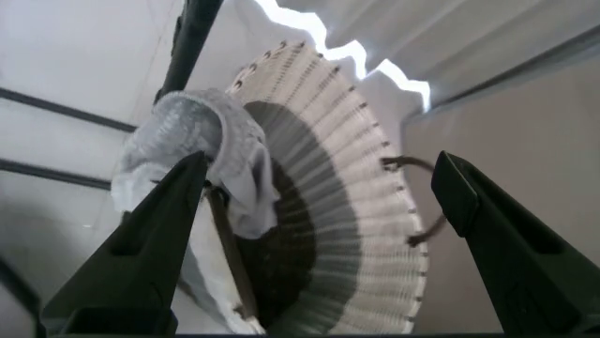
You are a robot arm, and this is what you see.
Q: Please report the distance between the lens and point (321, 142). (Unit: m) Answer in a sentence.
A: The camera is separated from point (321, 142) by 0.580 metres.
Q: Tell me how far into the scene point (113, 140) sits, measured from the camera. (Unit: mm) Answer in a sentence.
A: The camera sees point (113, 140) at a depth of 704 millimetres.
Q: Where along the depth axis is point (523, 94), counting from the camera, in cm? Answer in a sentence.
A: Along the camera's viewing axis, point (523, 94) is 96.9 centimetres out.
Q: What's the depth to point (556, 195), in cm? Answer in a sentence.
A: The estimated depth of point (556, 195) from the camera is 81.4 centimetres.
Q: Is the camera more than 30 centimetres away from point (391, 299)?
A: yes
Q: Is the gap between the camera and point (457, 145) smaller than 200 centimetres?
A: yes
